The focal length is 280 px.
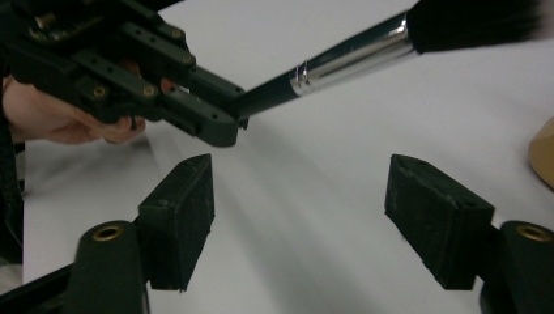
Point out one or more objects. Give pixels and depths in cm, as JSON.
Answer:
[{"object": "shiny metal ferrule", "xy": [346, 62], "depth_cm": 9.3}, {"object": "bristles", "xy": [476, 22], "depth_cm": 6.4}]

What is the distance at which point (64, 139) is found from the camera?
0.209 metres

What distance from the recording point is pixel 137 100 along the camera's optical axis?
0.143 m

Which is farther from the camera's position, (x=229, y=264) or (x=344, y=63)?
(x=229, y=264)

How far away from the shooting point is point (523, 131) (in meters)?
0.195

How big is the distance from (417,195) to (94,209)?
0.768ft

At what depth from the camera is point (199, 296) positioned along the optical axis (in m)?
0.168

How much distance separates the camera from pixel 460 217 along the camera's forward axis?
0.067 m

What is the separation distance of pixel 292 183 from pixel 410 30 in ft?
0.464

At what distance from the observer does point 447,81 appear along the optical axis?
238 mm

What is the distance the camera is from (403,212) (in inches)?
3.53

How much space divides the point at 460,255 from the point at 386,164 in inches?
5.35

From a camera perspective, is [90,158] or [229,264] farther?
[90,158]

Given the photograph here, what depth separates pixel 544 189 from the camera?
0.168 m

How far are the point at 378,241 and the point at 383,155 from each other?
66mm

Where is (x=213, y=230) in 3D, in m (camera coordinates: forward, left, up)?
(0.193, 0.042, -0.050)

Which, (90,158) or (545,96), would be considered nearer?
(545,96)

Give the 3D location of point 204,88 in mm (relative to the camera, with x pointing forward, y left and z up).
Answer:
(160, 40, 39)
